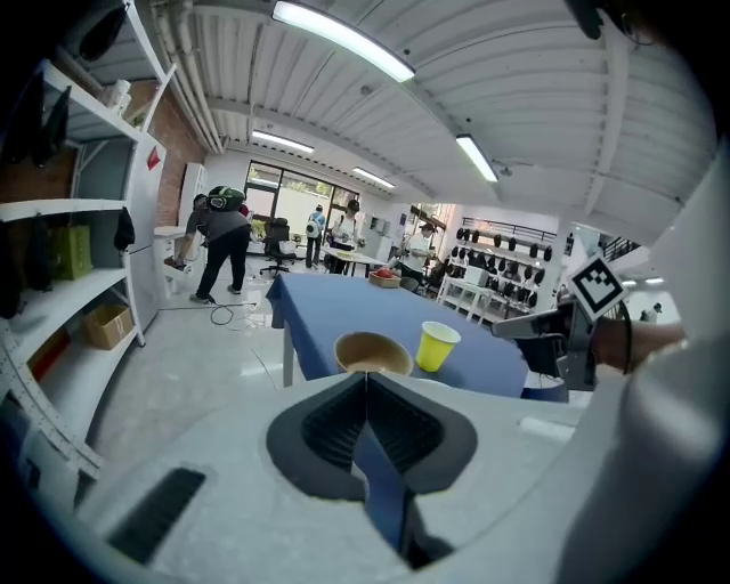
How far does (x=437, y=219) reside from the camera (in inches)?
206.38

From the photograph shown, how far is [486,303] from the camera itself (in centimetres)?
269.3

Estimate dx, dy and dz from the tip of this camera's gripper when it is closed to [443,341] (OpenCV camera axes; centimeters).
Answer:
(12.4, 3.9, 16.4)

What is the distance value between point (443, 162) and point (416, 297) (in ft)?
11.280

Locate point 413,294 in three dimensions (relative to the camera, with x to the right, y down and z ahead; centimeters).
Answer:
(23.6, 3.6, 83.9)

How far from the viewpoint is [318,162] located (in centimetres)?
416.9

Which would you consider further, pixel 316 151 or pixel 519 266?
pixel 316 151

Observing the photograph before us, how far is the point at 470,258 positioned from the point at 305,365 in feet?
12.984

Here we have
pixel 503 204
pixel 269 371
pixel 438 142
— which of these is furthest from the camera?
pixel 503 204

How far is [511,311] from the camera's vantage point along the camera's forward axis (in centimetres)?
252.8

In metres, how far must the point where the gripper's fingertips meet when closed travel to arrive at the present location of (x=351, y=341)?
0.170

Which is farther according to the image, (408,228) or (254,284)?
(408,228)

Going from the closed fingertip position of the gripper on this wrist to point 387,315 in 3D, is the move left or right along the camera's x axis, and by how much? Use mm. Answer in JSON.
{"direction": "right", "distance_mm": 58}

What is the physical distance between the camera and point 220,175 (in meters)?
3.014

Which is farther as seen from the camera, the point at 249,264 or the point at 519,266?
the point at 249,264

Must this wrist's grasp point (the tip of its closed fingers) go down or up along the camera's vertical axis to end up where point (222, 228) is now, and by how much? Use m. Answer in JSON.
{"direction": "up", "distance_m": 0.655}

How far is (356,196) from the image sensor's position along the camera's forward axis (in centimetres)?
517.5

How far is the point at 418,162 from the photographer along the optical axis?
311.0 centimetres

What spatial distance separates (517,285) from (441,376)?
3.604m

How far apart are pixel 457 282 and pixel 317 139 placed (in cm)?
392.1

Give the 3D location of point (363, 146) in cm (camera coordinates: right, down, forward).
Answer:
(-5.5, -291.9, 297.4)

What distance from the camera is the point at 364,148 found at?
9.981 feet

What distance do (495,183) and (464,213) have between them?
256.0cm

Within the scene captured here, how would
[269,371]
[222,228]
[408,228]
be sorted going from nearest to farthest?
1. [269,371]
2. [222,228]
3. [408,228]

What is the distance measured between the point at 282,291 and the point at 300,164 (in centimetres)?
501.1

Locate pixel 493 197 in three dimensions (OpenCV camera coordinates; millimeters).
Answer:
(3109, -2197, 3363)

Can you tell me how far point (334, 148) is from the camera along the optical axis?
10.765 ft
